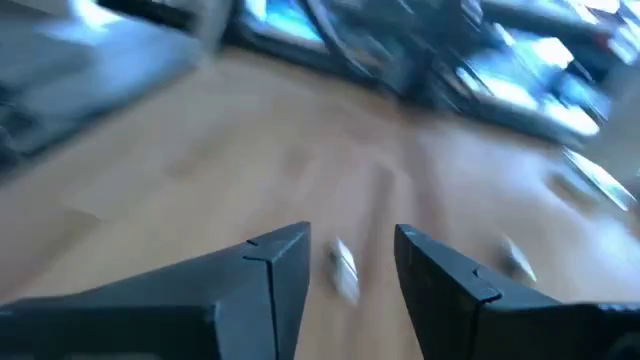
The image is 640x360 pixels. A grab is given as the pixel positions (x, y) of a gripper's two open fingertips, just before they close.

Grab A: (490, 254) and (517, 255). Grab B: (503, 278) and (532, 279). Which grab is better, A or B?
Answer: A

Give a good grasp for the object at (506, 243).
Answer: [[487, 256], [521, 254]]

